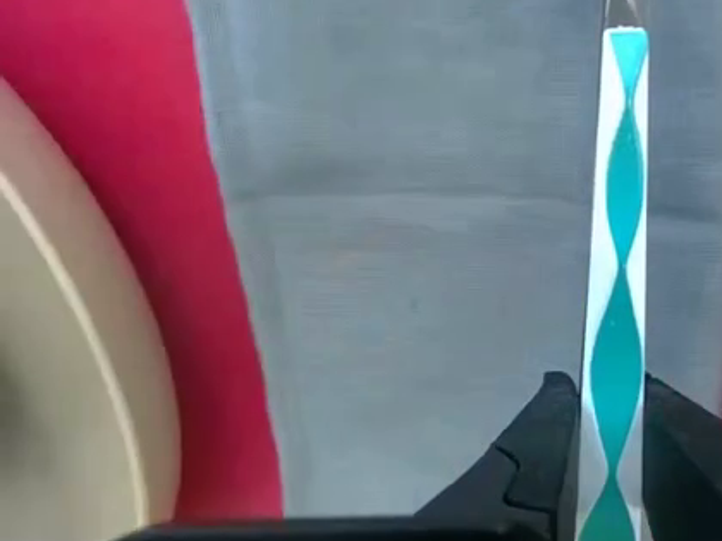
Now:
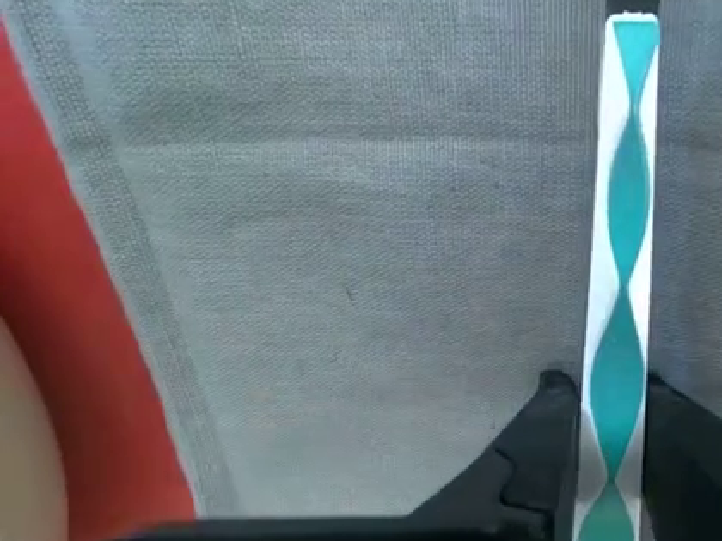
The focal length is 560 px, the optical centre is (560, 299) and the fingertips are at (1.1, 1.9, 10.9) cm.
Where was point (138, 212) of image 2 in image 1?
[271, 244]
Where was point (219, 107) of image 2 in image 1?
[341, 172]
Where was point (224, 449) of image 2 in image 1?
[311, 441]
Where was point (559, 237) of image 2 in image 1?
[573, 270]
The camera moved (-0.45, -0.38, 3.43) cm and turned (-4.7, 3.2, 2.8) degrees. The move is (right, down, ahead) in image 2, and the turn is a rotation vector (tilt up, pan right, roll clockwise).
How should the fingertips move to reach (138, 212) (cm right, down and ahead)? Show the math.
Match in image 1: (271, 244)
Lens distortion: small
Without the rotation = (271, 244) rotated by (4.7, -3.2, -2.8) degrees = (223, 210)
Shift in x = 223 − 138 = 85 px
Pixels from centre = 223 − 560 = -337 px
Depth = (focal length × move right − pixels from centre × move ahead) / shift = (560 × (-0.45) − (-337) × 3.43) / 85 = (-252 − (-1155.91)) / 85 = 903.91 / 85 = 10.6 cm
Right of the camera = (x − centre x) × depth / focal length = (138 − 560) × 10.6 / 560 = -8.0 cm
Down from the camera = (y − centre y) × depth / focal length = (212 − 299) × 10.6 / 560 = -1.6 cm
Offset = (right, down, depth) − fingertips = (-8.0, -1.6, 10.6) − (1.1, 1.9, 10.9) = (-9.1, -3.5, -0.3) cm
If I closed now, would that point be between the fingertips? no
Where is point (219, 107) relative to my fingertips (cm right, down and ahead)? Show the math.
Match in image 1: (341, 172)
Lens distortion: small
Without the rotation = (341, 172) rotated by (4.7, -3.2, -2.8) degrees = (291, 131)
Shift in x = 291 − 219 = 72 px
Pixels from centre = 291 − 560 = -269 px
Depth = (focal length × move right − pixels from centre × move ahead) / shift = (560 × (-0.45) − (-269) × 3.43) / 72 = (-252 − (-922.67)) / 72 = 670.67 / 72 = 9.3 cm
Right of the camera = (x − centre x) × depth / focal length = (219 − 560) × 9.3 / 560 = -5.7 cm
Down from the camera = (y − centre y) × depth / focal length = (107 − 299) × 9.3 / 560 = -3.2 cm
Offset = (right, down, depth) − fingertips = (-5.7, -3.2, 9.3) − (1.1, 1.9, 10.9) = (-6.8, -5.1, -1.6) cm
If I closed now, would that point be between the fingertips? no
